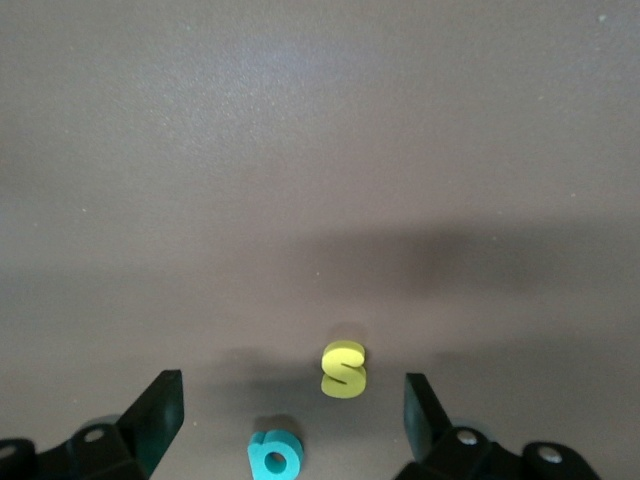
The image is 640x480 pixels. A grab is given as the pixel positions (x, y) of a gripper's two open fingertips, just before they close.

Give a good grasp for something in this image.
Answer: [[300, 359], [391, 372]]

